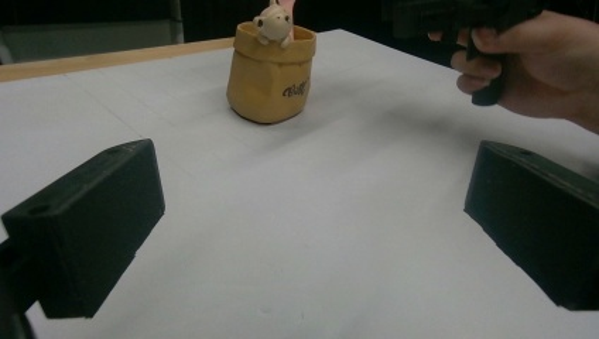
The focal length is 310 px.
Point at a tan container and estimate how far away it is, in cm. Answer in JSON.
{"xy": [271, 68], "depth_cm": 26.6}
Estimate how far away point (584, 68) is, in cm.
24.4
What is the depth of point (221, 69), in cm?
39.1
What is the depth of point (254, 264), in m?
0.17
